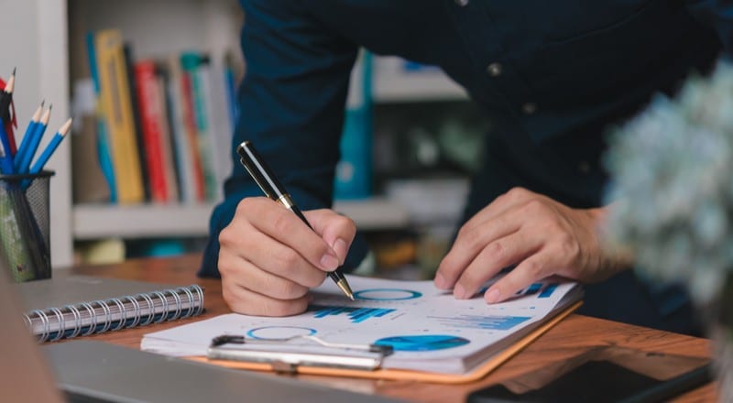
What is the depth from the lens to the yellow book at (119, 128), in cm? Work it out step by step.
Edges: (105, 30), (130, 205)
True size parallel to the image plane ≈ 37.3 cm
Size in pixels = √((130 - 105)² + (205 - 30)²) = 177 px
Focal length ≈ 870 px
Depth = focal length · true size / size in pixels = 870 · 37.3 / 177 = 183.3 cm
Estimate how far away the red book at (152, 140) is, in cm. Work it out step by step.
Edges: (145, 60), (165, 203)
True size parallel to the image plane ≈ 30.9 cm
Size in pixels = √((165 - 145)² + (203 - 60)²) = 144 px
Depth = focal length · true size / size in pixels = 870 · 30.9 / 144 = 186.7 cm
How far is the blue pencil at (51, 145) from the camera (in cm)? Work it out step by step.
Edges: (72, 119), (32, 174)
True size parallel to the image plane ≈ 7.2 cm
Size in pixels = √((72 - 32)² + (174 - 119)²) = 68 px
Depth = focal length · true size / size in pixels = 870 · 7.2 / 68 = 92.1 cm
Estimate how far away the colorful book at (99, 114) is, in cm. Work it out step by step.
Edges: (86, 33), (112, 203)
True size parallel to the image plane ≈ 36.5 cm
Size in pixels = √((112 - 86)² + (203 - 33)²) = 172 px
Depth = focal length · true size / size in pixels = 870 · 36.5 / 172 = 184.6 cm
